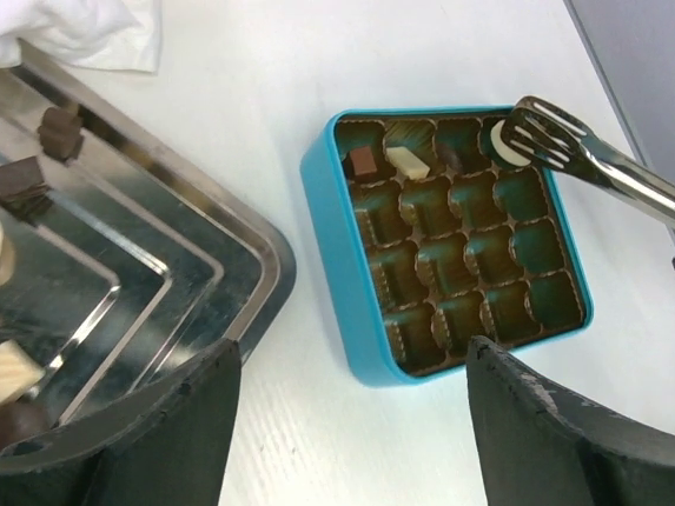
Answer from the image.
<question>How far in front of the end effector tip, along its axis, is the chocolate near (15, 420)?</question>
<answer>28 millimetres or so.</answer>
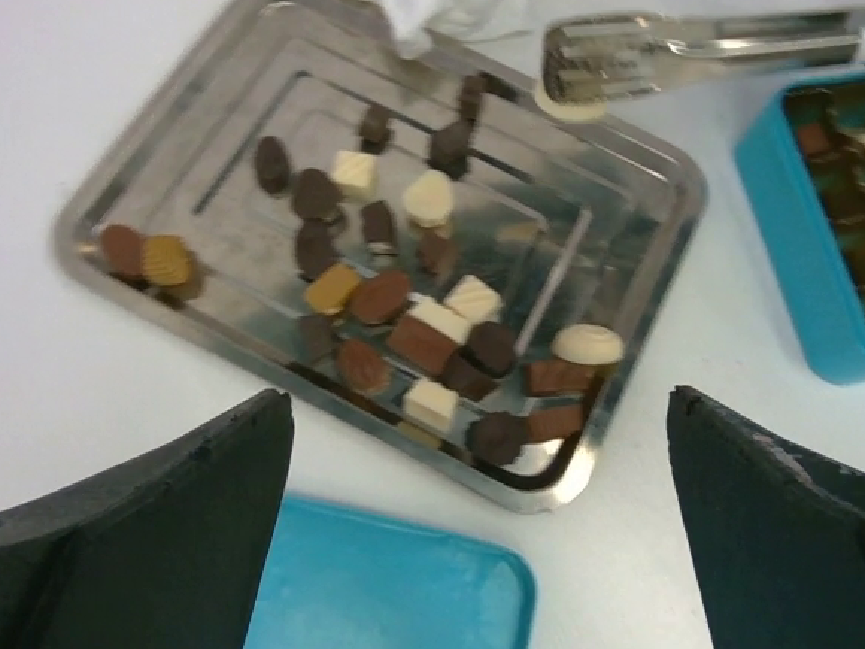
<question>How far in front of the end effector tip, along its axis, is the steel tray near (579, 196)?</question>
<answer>249 millimetres or so.</answer>
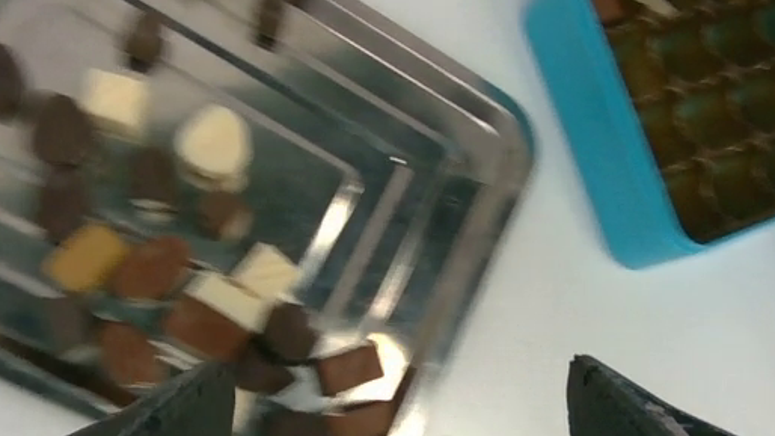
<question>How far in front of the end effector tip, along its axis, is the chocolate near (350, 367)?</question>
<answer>96 millimetres or so.</answer>
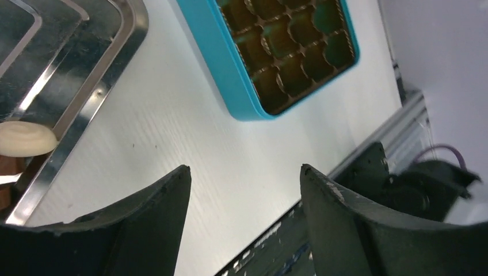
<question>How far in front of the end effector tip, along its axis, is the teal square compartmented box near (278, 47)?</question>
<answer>170 millimetres or so.</answer>
